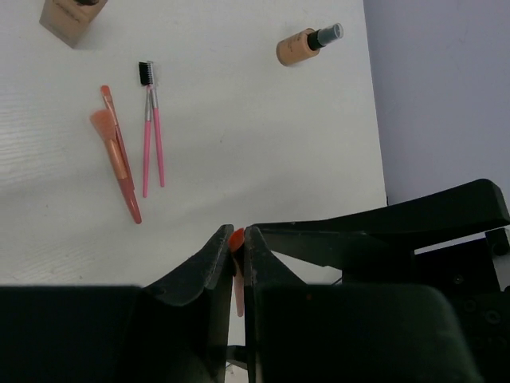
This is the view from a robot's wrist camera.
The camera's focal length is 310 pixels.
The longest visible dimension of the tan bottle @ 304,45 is 4 in.
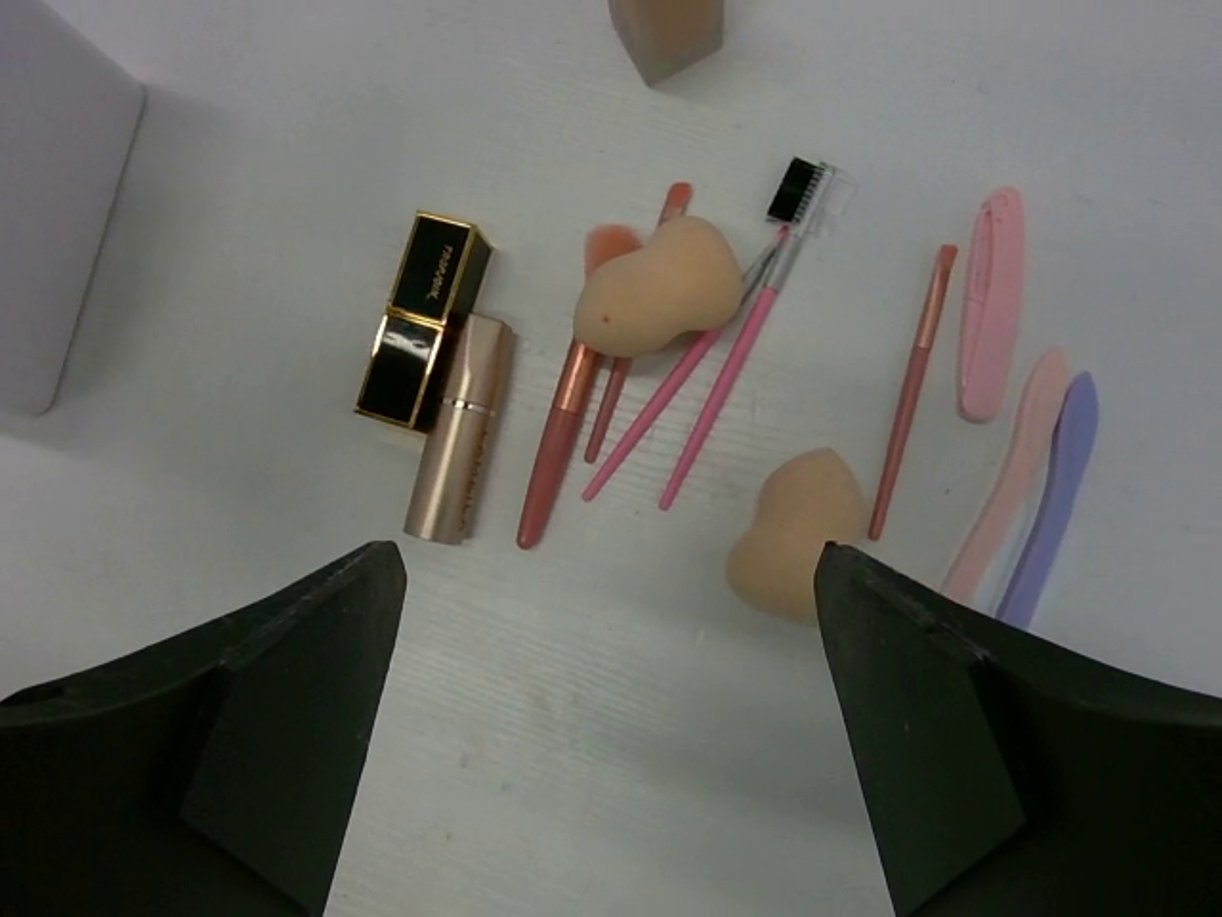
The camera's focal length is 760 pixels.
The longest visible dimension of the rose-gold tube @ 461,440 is 3 in.
